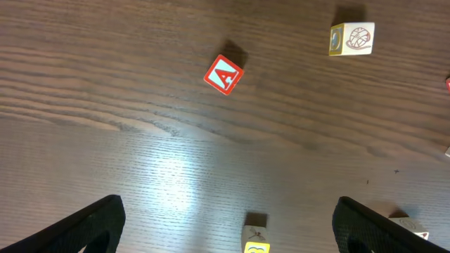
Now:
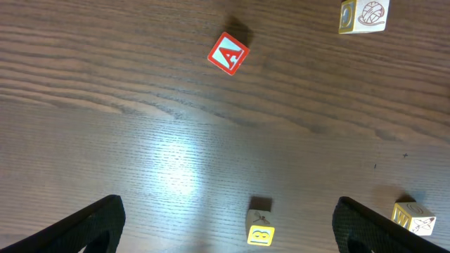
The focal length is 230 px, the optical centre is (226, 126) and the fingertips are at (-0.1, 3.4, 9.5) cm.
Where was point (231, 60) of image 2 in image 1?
[226, 81]
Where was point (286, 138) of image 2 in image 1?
[280, 154]
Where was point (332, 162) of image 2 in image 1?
[325, 178]
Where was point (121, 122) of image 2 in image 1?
[119, 139]
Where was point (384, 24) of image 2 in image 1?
[370, 48]
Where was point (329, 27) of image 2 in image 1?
[319, 49]
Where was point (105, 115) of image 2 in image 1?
[103, 132]
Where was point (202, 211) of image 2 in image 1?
[198, 227]
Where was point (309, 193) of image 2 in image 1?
[304, 209]
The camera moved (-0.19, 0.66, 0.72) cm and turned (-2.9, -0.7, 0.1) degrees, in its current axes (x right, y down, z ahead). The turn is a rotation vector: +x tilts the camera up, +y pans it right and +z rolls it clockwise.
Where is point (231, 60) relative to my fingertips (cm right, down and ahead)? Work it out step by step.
Same point in image 1: (226, 81)
Lens distortion: small
Without the rotation = (226, 81) rotated by (2.9, 0.7, -0.1) degrees = (229, 69)
Parallax in y = 69 - 60 = 9 px, too small to triangulate
Depth by eye ~ 21.6 cm
Right of the camera = (x - centre x) * depth / focal length = (231 - 226) * 21.6 / 230 = 0.5 cm
Down from the camera = (y - centre y) * depth / focal length = (60 - 126) * 21.6 / 230 = -6.2 cm
From the fingertips = (right, down, depth) - fingertips = (0.5, -6.2, 21.6) - (-0.1, 3.4, 9.5) = (0.6, -9.6, 12.1) cm
Would the fingertips close on that exact spot? no
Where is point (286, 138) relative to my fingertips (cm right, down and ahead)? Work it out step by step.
Same point in image 1: (280, 154)
Lens distortion: small
Without the rotation = (280, 154) rotated by (2.9, 0.7, -0.1) degrees = (283, 142)
Parallax in y = 142 - 138 = 4 px, too small to triangulate
Depth by eye ~ 27.4 cm
Right of the camera = (x - centre x) * depth / focal length = (286 - 226) * 27.4 / 230 = 7.1 cm
Down from the camera = (y - centre y) * depth / focal length = (138 - 126) * 27.4 / 230 = 1.4 cm
From the fingertips = (right, down, depth) - fingertips = (7.1, 1.4, 27.4) - (-0.1, 3.4, 9.5) = (7.2, -2.0, 17.9) cm
Would the fingertips close on that exact spot? no
